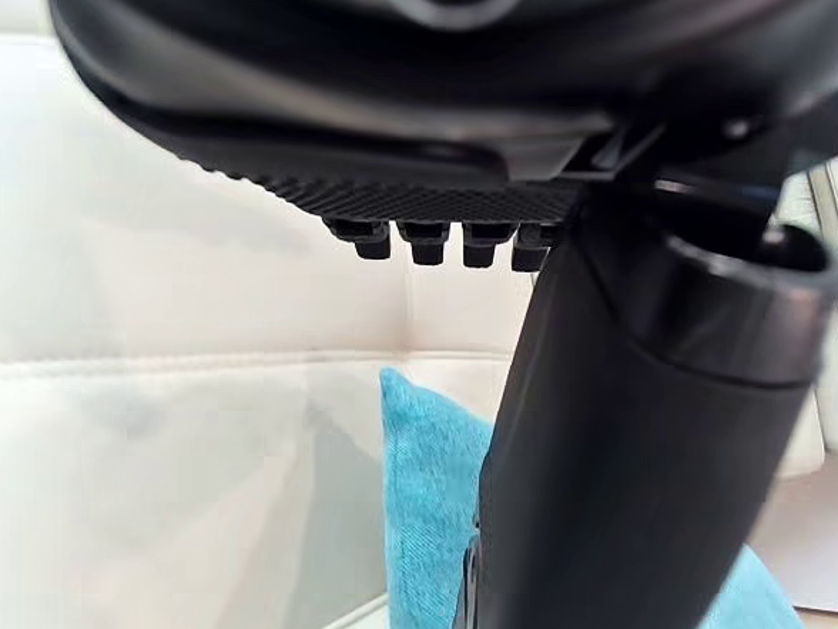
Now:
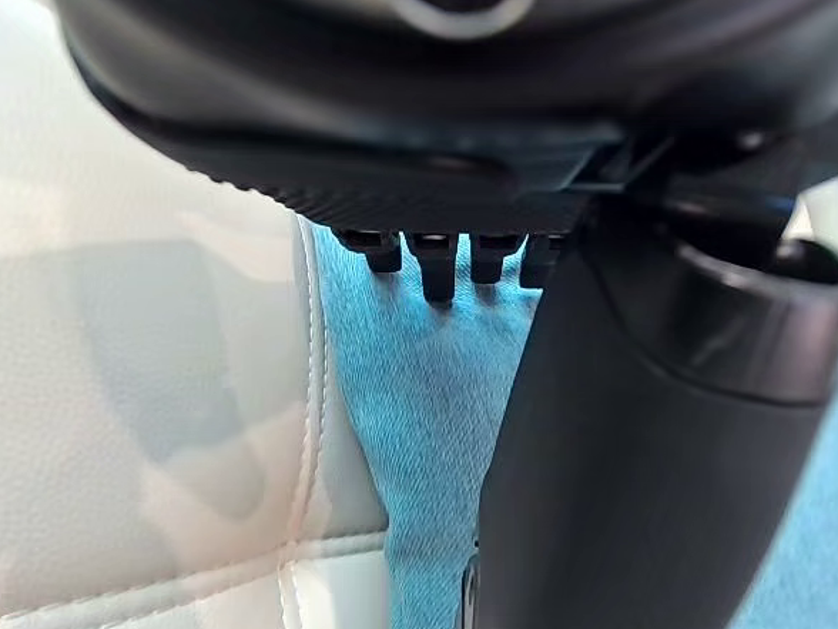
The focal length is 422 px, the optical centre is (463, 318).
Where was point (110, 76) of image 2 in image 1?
on the gripper
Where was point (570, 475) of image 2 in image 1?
on the gripper
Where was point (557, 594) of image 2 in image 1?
on the gripper
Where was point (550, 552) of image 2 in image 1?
on the gripper
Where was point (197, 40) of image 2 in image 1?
on the gripper
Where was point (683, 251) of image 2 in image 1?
on the gripper
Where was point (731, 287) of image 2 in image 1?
on the gripper
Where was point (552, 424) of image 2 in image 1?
on the gripper
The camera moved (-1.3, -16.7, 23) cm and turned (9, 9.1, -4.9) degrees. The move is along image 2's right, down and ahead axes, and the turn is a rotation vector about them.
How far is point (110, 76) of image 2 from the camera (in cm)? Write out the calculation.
In image 1: it moves with the camera, so can't triangulate
Estimated depth ≈ 4.7 cm
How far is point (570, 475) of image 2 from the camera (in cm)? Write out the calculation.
In image 1: it moves with the camera, so can't triangulate
Estimated depth ≈ 5.6 cm
